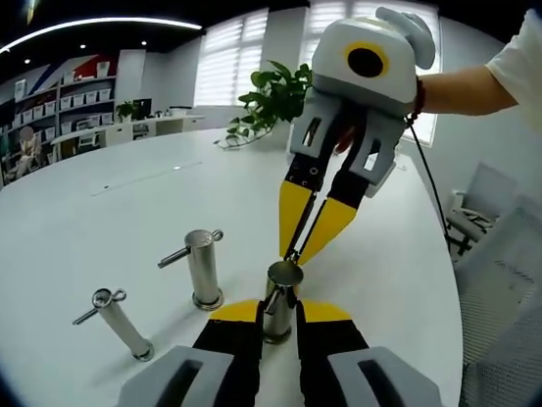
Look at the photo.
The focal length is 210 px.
**Question:** camera to the cotter seen at (185, 252) distance pls
**Answer:** I'd say 0.4 feet.

**Question:** what depth is the spot at (372, 171) at
**Answer:** 0.4 feet from the camera.

**Question:** What distance separates the spot at (165, 91) from the camera?
**Answer:** Close to 14.0 feet.

**Question:** How far off is the spot at (203, 113) from whoever took this picture?
**Answer:** Around 12.0 feet.

**Question:** Give the 3D distance separating the spot at (232, 81) and the cotter seen at (185, 252).
**Answer:** ~12.0 feet

